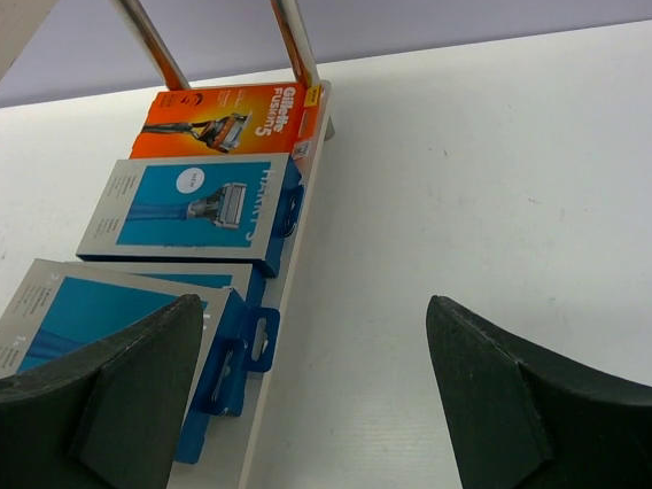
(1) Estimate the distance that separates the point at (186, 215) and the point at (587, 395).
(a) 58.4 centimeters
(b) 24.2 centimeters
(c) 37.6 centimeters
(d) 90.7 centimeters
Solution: c
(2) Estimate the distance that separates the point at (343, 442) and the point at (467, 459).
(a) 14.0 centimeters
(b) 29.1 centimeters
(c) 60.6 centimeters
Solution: b
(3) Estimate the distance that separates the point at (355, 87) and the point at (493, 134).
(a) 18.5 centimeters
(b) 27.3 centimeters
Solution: a
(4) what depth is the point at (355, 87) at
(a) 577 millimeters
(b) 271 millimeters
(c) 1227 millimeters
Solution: a
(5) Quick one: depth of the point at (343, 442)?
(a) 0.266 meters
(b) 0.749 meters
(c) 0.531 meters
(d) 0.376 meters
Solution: d
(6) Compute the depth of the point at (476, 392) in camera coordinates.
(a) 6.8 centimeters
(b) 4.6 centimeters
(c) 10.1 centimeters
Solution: c
